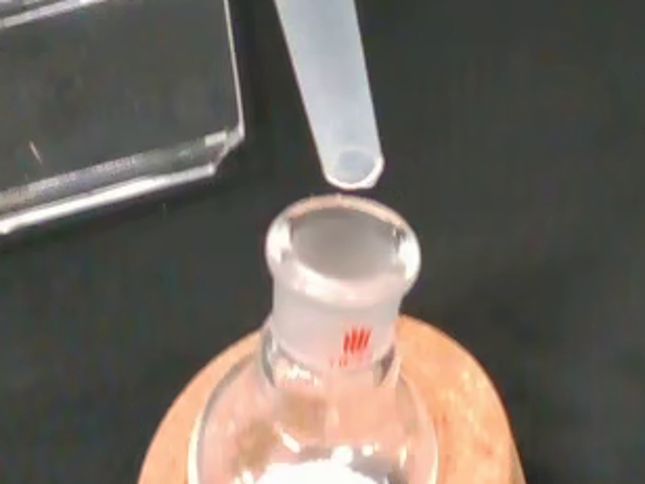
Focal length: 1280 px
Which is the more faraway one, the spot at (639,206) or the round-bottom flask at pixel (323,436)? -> The spot at (639,206)
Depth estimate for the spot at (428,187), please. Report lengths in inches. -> 13.4 inches
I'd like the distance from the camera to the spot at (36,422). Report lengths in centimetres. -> 32.7 centimetres
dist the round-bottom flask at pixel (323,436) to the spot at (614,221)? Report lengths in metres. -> 0.115 metres
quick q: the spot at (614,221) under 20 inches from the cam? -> Yes
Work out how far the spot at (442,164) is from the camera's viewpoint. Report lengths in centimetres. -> 34.5 centimetres
